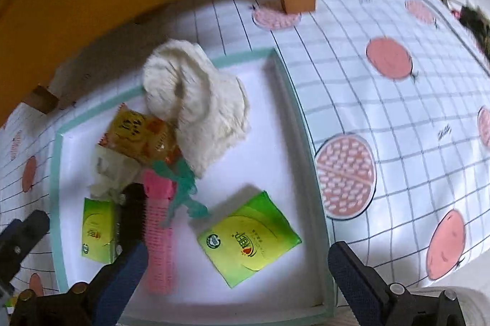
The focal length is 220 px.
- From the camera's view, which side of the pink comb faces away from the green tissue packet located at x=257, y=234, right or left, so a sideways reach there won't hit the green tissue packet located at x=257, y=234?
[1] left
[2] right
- [1]
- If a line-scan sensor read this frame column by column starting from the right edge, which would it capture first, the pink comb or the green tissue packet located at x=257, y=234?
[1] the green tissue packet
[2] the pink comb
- [1]
